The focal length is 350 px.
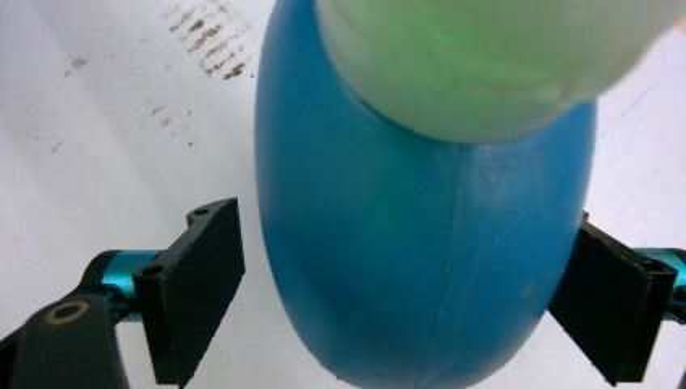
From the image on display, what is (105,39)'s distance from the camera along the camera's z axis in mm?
235

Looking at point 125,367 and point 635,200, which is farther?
point 635,200

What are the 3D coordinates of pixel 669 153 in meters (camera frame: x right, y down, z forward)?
(0.213, -0.027, 0.228)

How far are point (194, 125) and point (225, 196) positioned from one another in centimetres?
5.1

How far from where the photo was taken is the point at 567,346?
200 mm

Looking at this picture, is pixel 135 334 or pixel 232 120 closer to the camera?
pixel 135 334

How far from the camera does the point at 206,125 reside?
0.731ft

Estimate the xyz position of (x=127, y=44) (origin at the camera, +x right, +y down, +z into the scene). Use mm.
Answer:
(-145, -100, 234)

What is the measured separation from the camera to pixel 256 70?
0.233 m

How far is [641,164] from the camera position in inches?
8.89

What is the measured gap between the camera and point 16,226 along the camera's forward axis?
0.206 meters

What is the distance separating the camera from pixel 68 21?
23.7 centimetres

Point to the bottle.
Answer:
(421, 226)

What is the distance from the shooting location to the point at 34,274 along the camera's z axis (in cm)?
20.0

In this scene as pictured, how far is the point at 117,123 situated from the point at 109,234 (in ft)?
0.229

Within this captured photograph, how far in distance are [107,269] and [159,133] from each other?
0.562ft

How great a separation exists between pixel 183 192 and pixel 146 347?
0.089m

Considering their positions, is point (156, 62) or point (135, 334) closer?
point (135, 334)
